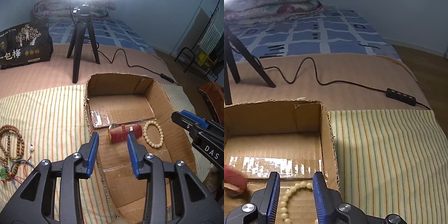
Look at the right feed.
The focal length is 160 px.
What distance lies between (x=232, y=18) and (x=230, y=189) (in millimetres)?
1070

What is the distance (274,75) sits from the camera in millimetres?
379

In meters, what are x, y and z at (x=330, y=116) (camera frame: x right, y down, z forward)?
(-0.009, 0.007, 0.281)

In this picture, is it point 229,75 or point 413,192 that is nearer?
point 413,192

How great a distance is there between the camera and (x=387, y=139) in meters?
0.250

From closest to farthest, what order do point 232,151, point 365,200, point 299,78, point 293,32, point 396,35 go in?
1. point 365,200
2. point 232,151
3. point 299,78
4. point 293,32
5. point 396,35

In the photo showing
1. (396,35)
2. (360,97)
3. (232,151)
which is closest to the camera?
(232,151)

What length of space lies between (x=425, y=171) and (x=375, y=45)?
508mm

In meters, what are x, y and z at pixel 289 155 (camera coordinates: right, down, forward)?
(-0.064, 0.060, 0.215)

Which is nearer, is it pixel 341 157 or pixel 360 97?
pixel 341 157

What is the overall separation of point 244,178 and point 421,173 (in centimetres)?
24.5

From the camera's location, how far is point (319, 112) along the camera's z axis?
0.724ft

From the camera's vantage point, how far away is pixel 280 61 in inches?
17.02

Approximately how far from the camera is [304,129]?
241 millimetres

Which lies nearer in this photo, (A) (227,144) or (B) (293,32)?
(A) (227,144)

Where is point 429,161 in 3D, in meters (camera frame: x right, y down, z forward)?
(0.154, 0.070, 0.225)

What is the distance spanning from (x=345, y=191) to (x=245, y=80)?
0.350m

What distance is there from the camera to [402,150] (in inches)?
9.34

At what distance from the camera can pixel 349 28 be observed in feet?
2.499

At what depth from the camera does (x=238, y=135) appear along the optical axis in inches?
9.08

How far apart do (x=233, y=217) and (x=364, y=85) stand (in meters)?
0.344

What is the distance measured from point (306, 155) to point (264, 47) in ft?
1.665

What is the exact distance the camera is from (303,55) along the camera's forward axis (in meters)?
0.459
